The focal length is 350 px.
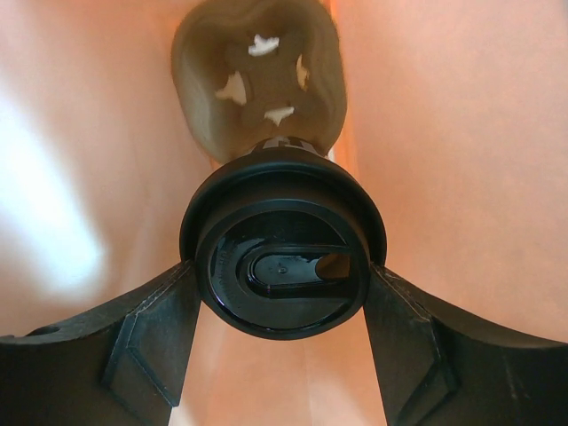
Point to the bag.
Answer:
[444,133]

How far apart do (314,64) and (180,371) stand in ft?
0.529

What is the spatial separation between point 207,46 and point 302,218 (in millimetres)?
115

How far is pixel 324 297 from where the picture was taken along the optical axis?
0.456ft

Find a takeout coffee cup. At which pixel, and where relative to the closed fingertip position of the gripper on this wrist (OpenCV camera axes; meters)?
(282,266), offset (0.003, 0.003, -0.011)

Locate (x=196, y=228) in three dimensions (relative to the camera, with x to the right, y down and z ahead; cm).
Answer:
(-3.4, 0.7, 14.0)

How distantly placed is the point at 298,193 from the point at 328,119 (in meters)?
0.093

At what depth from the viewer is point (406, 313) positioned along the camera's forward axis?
94 mm

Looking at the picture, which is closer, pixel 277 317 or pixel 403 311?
pixel 403 311

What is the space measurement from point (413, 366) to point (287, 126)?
0.151m

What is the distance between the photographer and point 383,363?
11.4cm

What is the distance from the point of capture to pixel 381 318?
0.386 ft

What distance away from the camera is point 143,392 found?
0.286ft

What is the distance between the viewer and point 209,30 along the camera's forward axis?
0.591ft

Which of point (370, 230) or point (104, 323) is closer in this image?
point (104, 323)

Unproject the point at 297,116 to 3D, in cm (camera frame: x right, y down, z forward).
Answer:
(0.9, -5.6, 20.4)

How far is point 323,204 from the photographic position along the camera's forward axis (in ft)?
0.403

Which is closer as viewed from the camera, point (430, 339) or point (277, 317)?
point (430, 339)

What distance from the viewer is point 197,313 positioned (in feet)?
0.457
